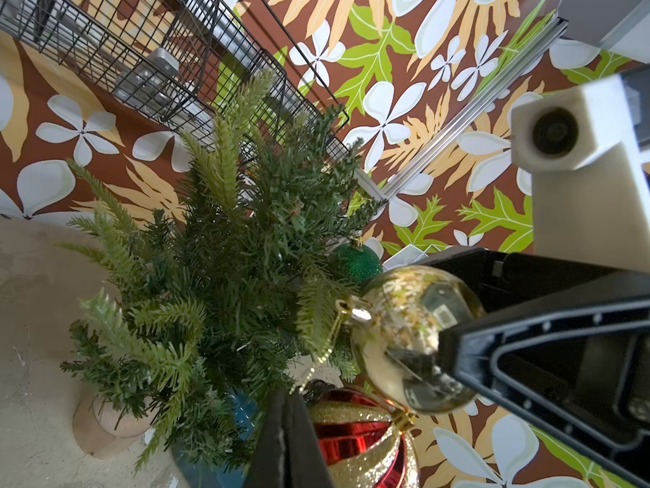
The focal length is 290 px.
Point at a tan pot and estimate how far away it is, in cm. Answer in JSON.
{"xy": [102, 439], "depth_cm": 29.9}
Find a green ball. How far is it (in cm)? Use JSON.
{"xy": [362, 261], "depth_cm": 26.5}
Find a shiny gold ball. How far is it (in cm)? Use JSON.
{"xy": [419, 300], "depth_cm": 11.8}
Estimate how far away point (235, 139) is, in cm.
20.0
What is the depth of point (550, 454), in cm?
57.0
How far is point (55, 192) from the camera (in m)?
0.447
